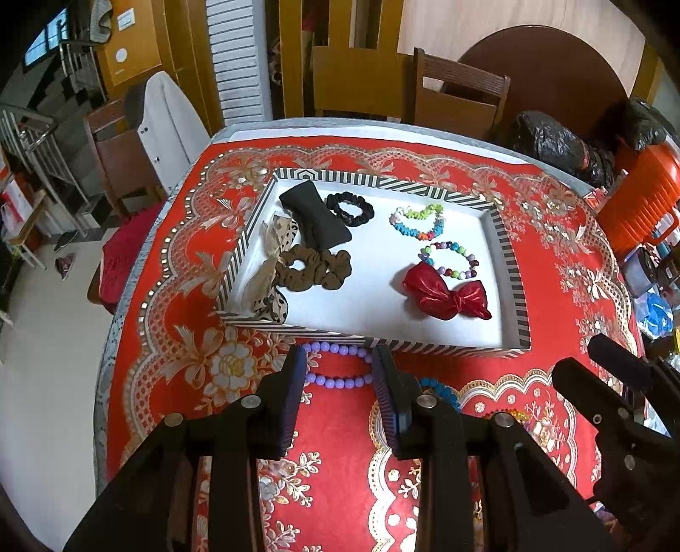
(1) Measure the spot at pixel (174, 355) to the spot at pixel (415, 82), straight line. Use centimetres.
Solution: 98.0
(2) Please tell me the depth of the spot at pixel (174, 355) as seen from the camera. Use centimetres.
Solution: 23.7
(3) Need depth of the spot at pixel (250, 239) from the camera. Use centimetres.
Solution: 29.4
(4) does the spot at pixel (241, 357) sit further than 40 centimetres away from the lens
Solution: No
